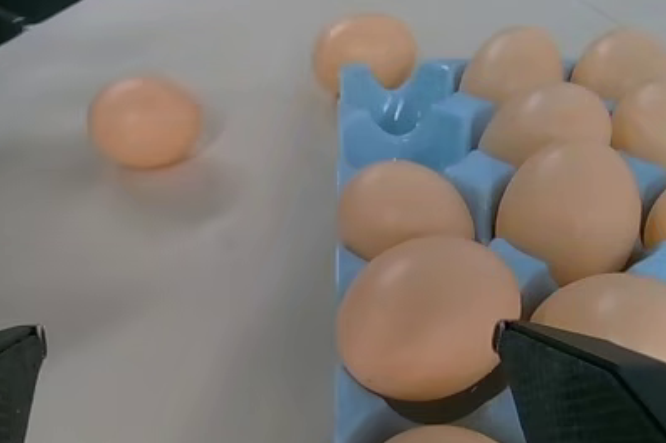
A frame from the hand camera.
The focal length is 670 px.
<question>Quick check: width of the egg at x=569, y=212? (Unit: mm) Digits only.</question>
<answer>43</answer>
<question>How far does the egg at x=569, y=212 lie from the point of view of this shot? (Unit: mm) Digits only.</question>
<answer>200</answer>
